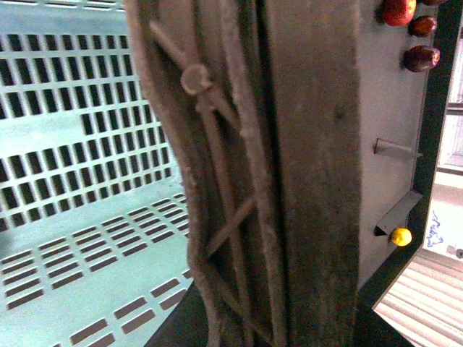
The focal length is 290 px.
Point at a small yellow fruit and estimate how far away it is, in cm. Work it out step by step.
Location: (401, 236)
Edge pixels: (391, 237), (411, 237)
Size in the image = 411 - 391 = 20 px
True size ~ 8.0 cm
Depth = focal length * true size / size in the image = 290 * 8.0 / 20 = 116.0 cm
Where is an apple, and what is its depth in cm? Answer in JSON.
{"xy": [398, 11], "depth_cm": 69.6}
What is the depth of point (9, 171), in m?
0.26
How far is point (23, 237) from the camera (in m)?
0.27
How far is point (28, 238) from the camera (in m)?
0.27
